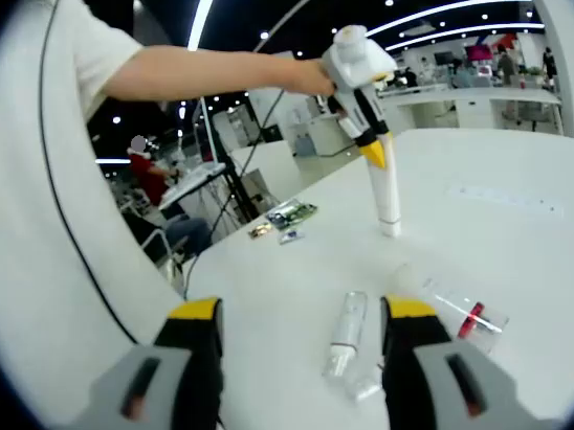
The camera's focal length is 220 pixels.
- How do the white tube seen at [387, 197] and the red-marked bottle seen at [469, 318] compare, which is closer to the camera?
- The red-marked bottle.
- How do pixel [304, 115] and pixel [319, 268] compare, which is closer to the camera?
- Pixel [319, 268].
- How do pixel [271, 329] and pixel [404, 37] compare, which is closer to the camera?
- Pixel [271, 329].
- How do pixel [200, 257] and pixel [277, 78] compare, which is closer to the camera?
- Pixel [277, 78].
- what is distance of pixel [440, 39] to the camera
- About 2817 mm.
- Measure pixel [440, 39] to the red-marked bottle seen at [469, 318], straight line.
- About 5913 mm.
